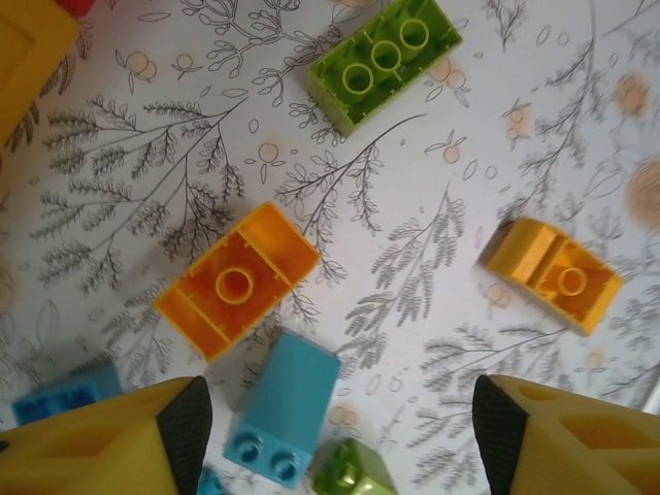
[request] If you average the pixel positions of the green lego at (410,35) and the orange lego at (237,283), is the result to the right or left of the orange lego at (237,283)?
[reply] right
[request] Were the blue brick at (273,442) swapped with the green lego at (410,35), would the blue brick at (273,442) move toward the right side of the frame?
[reply] yes
